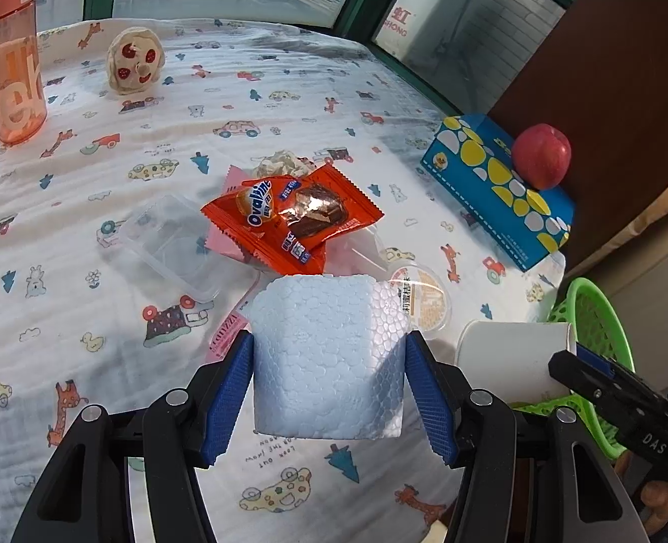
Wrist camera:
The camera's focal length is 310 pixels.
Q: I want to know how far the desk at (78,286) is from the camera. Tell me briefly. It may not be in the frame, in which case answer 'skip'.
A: Its depth is about 6.7 inches.
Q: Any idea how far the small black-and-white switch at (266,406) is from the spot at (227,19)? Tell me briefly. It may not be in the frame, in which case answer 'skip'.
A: skip
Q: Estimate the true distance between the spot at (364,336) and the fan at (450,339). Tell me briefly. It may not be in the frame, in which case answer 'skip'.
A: skip
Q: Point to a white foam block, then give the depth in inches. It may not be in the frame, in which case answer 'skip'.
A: (324,357), 4.2 inches
